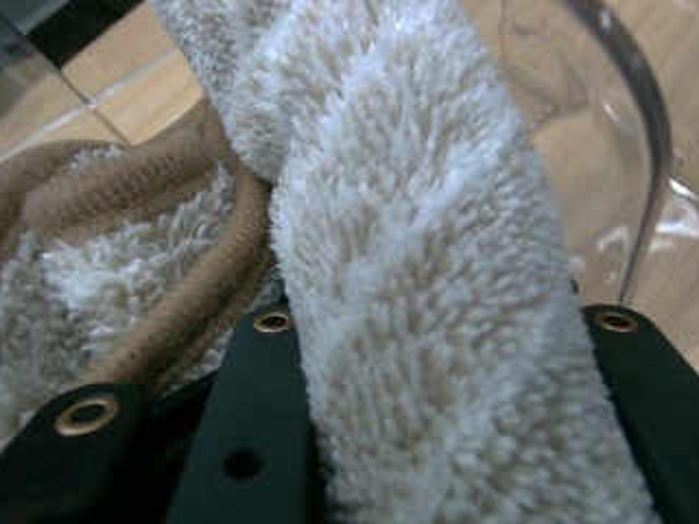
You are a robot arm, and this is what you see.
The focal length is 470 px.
### Compute the norm of the vector from the towel at 413,295 to the spot at 612,188. Measure in inches. Answer in a sentence.
I'd say 5.6 inches.

### Range to the spot at 612,188? Measure in inches. Tell me briefly.
6.7 inches.

### How far off is the spot at 195,313 from whoever took this picture? Measure in inches. Tell me briefly.
Estimated at 3.9 inches.

### Report the depth value at the towel at 413,295. Measure in inches. Answer in a sentence.
I'd estimate 2.5 inches.

### How far from the camera would you say the spot at 383,70 is? Measure in inches. Tell me briefly.
About 3.0 inches.

### Work out how far the spot at 558,326 is from the camera's viewpoint. Measure in inches. Tell me briefly.
2.4 inches.

### Are the camera and the spot at 171,446 more than 1.4 inches apart? (Y/N)
Y

### Camera distance of the spot at 529,302? Measure in inches. Tell me briefly.
2.4 inches.

